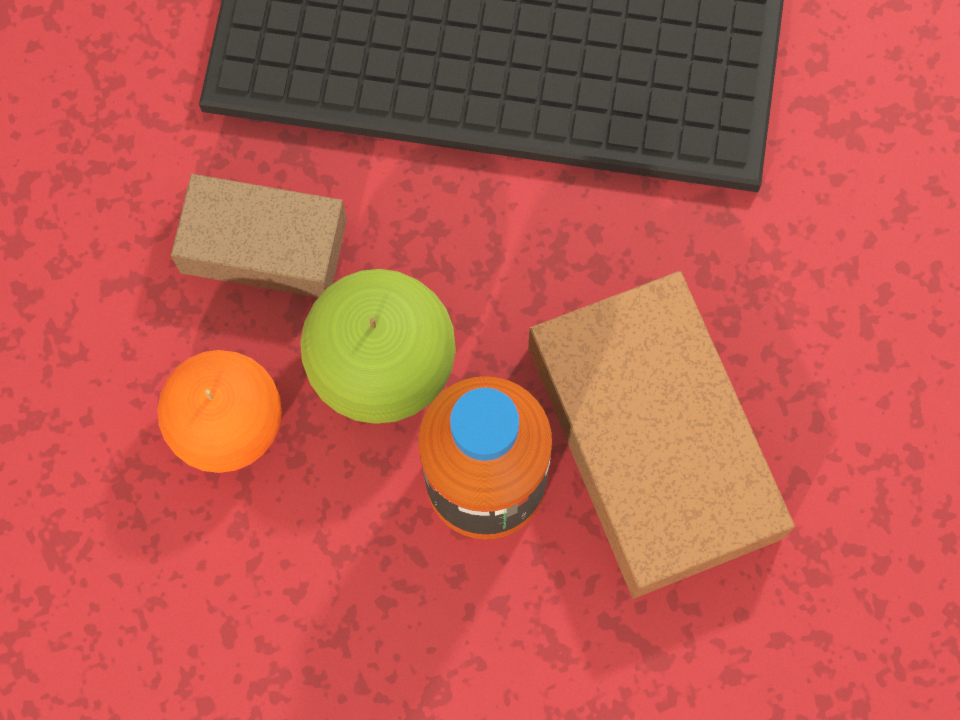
[request] which one is more distant the spot at pixel [423, 20] or the bottle located at [485, 456]
Options: the spot at pixel [423, 20] | the bottle located at [485, 456]
[reply] the spot at pixel [423, 20]
[request] What distance separates the box located at [658, 434] from the camera?
Options: 84 centimetres | 148 centimetres
[reply] 84 centimetres
[request] how far away is the box located at [658, 434] from the spot at pixel [636, 425]
[reply] 1 centimetre
[request] At what distance from the camera does the spot at pixel [489, 710] appear?
Options: 84 centimetres | 176 centimetres
[reply] 84 centimetres
[request] What depth does the camera see the spot at pixel [804, 446] at?
Options: 361 centimetres | 178 centimetres | 88 centimetres | 43 centimetres
[reply] 88 centimetres
[request] How much distance separates the camera from the spot at pixel [409, 45]?
Options: 92 centimetres | 338 centimetres | 142 centimetres | 219 centimetres
[reply] 92 centimetres
